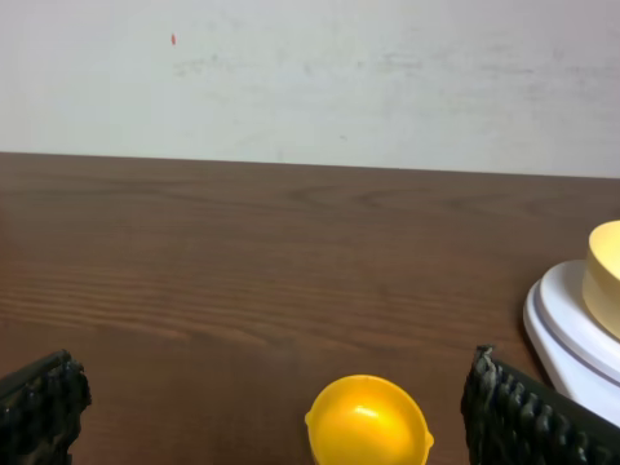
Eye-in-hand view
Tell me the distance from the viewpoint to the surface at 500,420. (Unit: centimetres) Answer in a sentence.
Its depth is about 8.8 cm.
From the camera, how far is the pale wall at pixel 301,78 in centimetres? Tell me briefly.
About 55.8 cm.
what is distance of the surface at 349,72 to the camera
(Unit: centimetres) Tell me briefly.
Close to 55.4 cm.
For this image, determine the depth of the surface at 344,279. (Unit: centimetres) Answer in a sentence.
The surface at 344,279 sits about 38.0 cm away.
